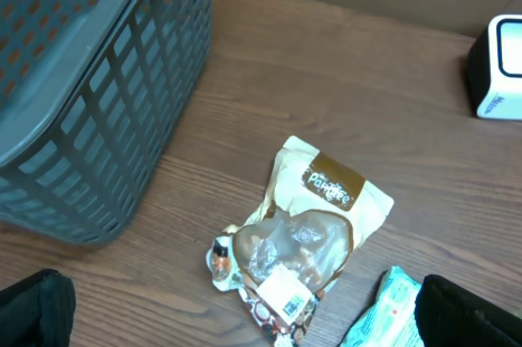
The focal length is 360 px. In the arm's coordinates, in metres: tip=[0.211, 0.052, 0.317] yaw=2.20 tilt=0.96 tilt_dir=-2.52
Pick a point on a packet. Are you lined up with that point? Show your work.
Packet: at (276, 258)
Going straight down, the gripper lands at: (235, 345)
Offset right in the picture: about 0.042 m
Offset up in the picture: about 0.083 m
Picture right, in the arm's axes = (cos(yaw), sin(yaw)) = (cos(2.20), sin(2.20)) = (-0.589, 0.808)
Picture up, in the arm's axes = (-sin(yaw), cos(yaw)) = (-0.808, -0.589)
Move = offset right * picture right + offset up * picture up = 0.042 * (-0.589, 0.808) + 0.083 * (-0.808, -0.589) = (-0.092, -0.015) m
New position = tip + move = (0.211, 0.052) + (-0.092, -0.015) = (0.119, 0.037) m
Distance to move = sqrt((-0.092)^2 + (-0.015)^2) = 0.093 m
Lined up (within 0.02 m)? 0.093 >= 0.02, so no
